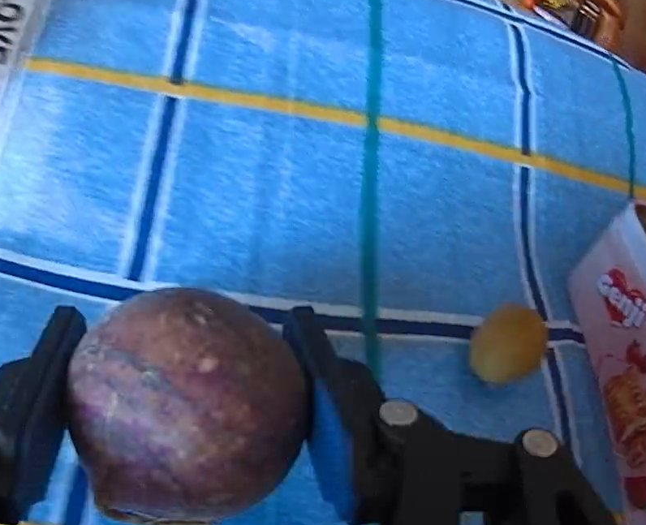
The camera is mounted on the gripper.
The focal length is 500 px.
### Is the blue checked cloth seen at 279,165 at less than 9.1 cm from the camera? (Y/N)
N

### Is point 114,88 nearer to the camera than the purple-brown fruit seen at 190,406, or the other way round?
purple-brown fruit seen at 190,406

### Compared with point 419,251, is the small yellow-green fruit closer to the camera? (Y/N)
Y

